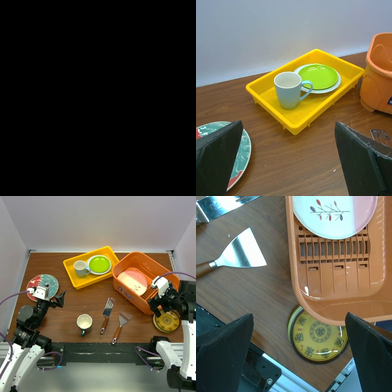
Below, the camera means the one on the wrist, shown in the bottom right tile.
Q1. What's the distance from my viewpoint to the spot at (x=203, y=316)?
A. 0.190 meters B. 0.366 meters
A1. B.

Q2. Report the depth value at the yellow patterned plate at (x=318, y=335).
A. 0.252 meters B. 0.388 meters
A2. B.

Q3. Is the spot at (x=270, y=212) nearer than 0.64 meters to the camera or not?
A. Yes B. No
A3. A.

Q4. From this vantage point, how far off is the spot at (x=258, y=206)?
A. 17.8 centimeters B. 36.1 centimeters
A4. B.

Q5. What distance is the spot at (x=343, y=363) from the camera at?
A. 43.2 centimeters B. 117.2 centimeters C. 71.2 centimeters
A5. A.

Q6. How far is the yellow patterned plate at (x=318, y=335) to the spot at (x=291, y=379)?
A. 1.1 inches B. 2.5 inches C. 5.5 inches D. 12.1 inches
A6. C.

